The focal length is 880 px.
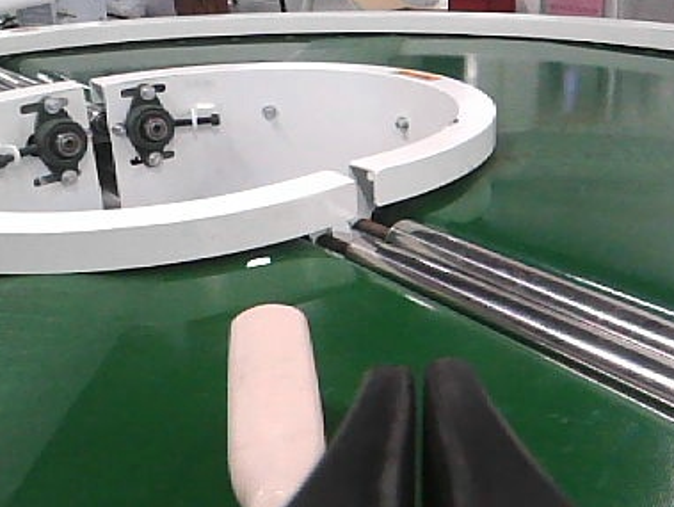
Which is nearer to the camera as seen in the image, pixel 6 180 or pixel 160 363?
pixel 160 363

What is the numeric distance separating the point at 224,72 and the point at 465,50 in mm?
464

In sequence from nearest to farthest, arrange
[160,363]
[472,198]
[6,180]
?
[160,363] < [472,198] < [6,180]

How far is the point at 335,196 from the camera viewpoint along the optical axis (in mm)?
681

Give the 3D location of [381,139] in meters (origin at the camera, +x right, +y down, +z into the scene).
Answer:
(0.056, -0.144, 1.102)

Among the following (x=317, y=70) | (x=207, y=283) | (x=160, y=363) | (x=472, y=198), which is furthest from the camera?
(x=317, y=70)

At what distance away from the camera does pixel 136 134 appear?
3.717 ft

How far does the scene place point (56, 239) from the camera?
24.76 inches

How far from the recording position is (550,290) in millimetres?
578

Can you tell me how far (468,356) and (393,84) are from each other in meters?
0.628

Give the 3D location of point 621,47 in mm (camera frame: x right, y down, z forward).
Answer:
(467, -340, 1403)

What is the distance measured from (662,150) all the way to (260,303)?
48.4 cm

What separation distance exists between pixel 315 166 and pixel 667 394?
29.82 inches

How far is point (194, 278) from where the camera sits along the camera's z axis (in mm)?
628

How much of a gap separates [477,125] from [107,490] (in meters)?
0.525

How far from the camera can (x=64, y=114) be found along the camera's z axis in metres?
1.072

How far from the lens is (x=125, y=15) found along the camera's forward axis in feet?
7.203

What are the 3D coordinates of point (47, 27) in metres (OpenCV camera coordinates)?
(-0.516, -0.406, 1.611)

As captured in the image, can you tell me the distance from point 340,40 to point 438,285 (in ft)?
3.677

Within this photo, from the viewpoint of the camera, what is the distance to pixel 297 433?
34.2cm

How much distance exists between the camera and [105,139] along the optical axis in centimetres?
112.4

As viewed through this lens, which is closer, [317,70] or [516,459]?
[516,459]

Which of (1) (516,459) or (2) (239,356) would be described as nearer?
(1) (516,459)
